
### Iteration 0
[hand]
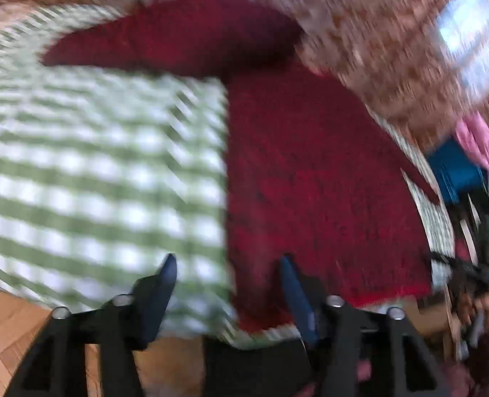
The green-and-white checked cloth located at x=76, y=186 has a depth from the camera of 4 inches.
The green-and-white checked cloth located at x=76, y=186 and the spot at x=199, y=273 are 4 inches apart.
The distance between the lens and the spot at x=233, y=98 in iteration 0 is 9 inches.

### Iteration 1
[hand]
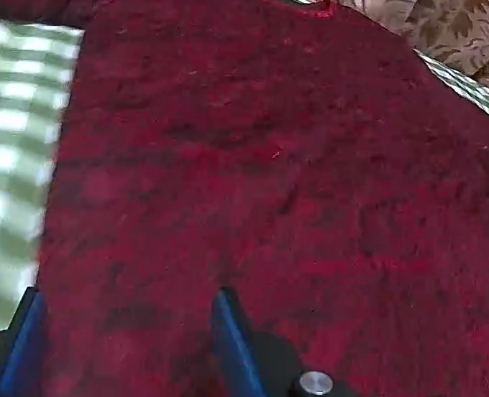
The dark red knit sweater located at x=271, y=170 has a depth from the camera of 9 inches.

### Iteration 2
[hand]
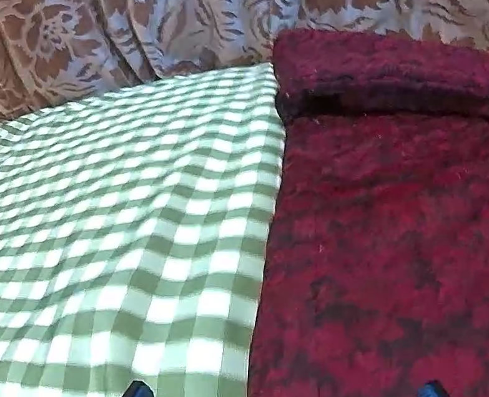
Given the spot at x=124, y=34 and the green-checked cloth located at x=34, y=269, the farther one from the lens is the spot at x=124, y=34.

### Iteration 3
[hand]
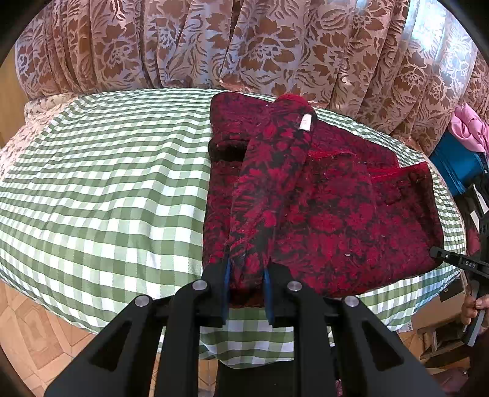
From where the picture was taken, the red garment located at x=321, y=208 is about 6 inches away.
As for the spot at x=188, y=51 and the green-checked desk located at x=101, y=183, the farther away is the spot at x=188, y=51.

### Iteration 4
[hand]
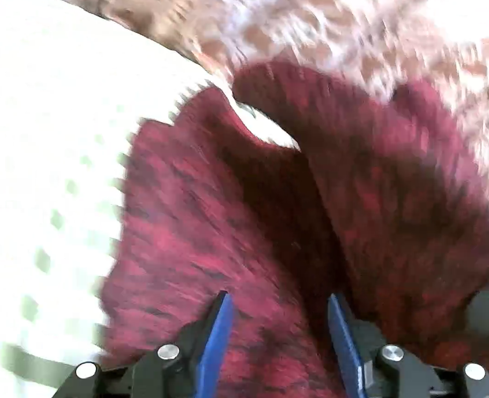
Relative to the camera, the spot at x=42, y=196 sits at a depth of 6 inches.
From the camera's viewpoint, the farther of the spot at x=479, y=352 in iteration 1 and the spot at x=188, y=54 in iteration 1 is the spot at x=188, y=54 in iteration 1.
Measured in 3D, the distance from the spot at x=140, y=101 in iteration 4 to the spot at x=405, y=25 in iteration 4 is 18 inches.
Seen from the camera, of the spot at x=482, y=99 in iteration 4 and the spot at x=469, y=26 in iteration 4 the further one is the spot at x=482, y=99 in iteration 4.
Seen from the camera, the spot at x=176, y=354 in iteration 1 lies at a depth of 6 inches.
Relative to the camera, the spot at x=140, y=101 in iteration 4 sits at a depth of 11 inches.
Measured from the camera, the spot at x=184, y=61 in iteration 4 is 16 inches away.
